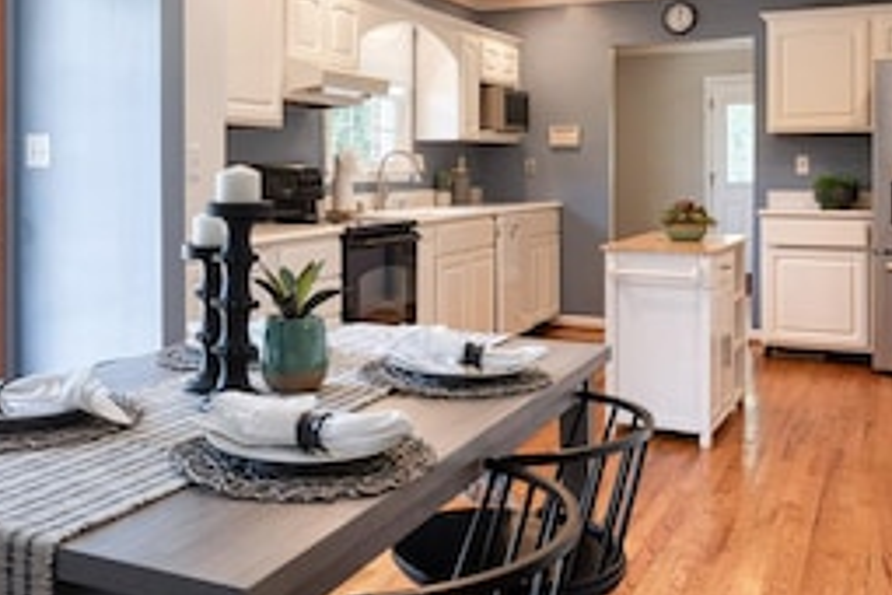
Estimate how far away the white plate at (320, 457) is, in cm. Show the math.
Endpoints: (201, 444), (414, 444)
Real size ≈ 29.6 cm
Size in pixels = 414 - 201 = 213 px
Focal length ≈ 1040 px
Depth = focal length × real size / size in pixels = 1040 × 29.6 / 213 = 144.5 cm
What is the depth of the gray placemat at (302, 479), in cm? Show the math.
Endpoints: (172, 463), (435, 463)
Real size ≈ 36.1 cm
Size in pixels = 435 - 172 = 263 px
Depth = focal length × real size / size in pixels = 1040 × 36.1 / 263 = 142.8 cm
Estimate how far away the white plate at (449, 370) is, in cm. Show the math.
Endpoints: (379, 364), (536, 373)
Real size ≈ 29.9 cm
Size in pixels = √((536 - 379)² + (373 - 364)²) = 157 px
Depth = focal length × real size / size in pixels = 1040 × 29.9 / 157 = 198.1 cm
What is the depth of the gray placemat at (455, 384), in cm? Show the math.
Endpoints: (361, 374), (545, 383)
Real size ≈ 34.5 cm
Size in pixels = √((545 - 361)² + (383 - 374)²) = 184 px
Depth = focal length × real size / size in pixels = 1040 × 34.5 / 184 = 195.0 cm
